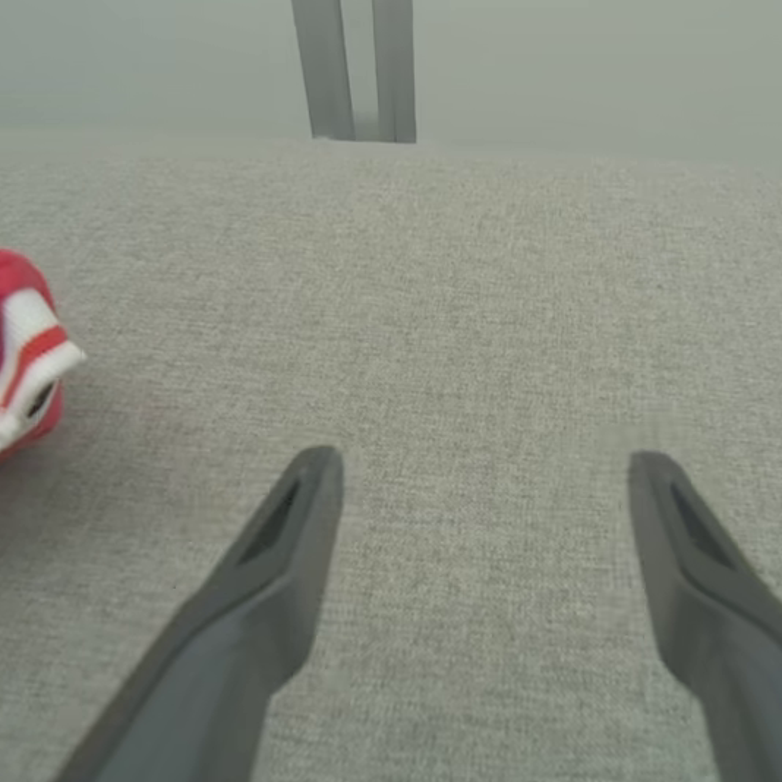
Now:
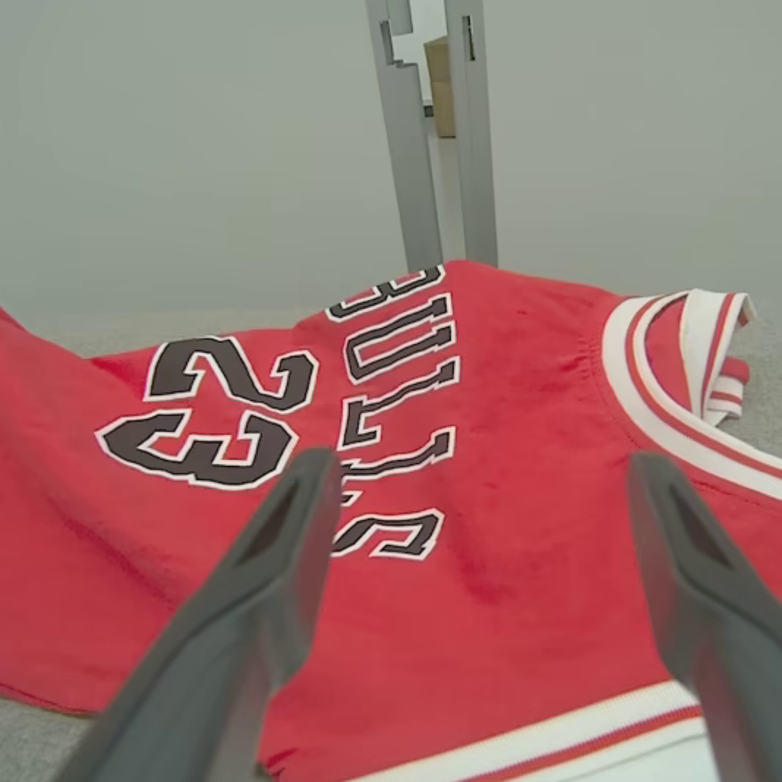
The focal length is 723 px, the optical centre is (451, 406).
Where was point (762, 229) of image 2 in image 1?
[723, 85]
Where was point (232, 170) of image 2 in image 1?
out of view
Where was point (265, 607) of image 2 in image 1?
on the gripper
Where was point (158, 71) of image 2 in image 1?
out of view
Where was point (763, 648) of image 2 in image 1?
on the gripper
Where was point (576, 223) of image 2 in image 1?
[510, 58]
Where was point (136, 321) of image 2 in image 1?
out of view
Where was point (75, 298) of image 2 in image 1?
out of view
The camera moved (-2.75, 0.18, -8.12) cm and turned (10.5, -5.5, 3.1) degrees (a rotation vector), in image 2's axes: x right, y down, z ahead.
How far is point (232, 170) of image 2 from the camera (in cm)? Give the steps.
In image 1: out of view, so can't triangulate
Estimated depth ~ 72.6 cm
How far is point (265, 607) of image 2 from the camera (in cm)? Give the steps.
In image 1: it moves with the camera, so can't triangulate
Estimated depth ~ 8.1 cm
